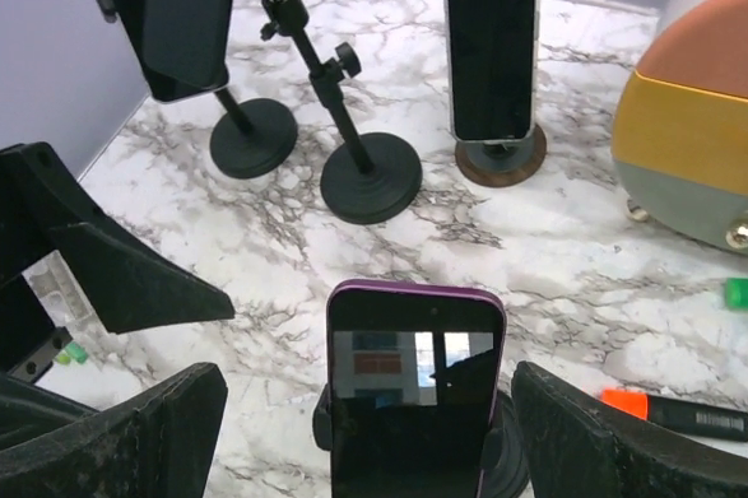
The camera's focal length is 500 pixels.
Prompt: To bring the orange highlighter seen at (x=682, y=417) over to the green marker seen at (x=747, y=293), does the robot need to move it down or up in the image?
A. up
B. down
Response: A

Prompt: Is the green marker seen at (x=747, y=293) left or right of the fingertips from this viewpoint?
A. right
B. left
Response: A

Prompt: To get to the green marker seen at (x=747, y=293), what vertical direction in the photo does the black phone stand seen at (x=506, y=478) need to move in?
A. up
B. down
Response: A

